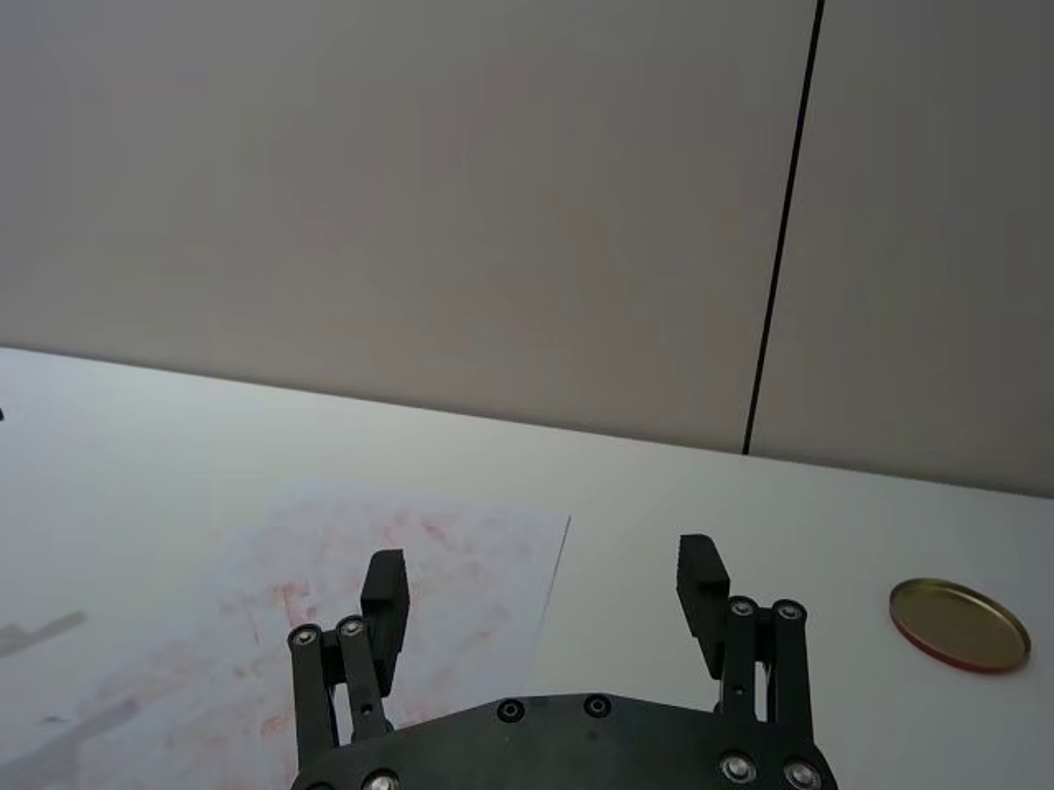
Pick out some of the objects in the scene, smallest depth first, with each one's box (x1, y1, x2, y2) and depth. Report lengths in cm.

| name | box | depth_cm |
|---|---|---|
| white paper sheet | [0, 487, 568, 790] | 30.8 |
| gold jar lid | [889, 578, 1031, 673] | 35.5 |

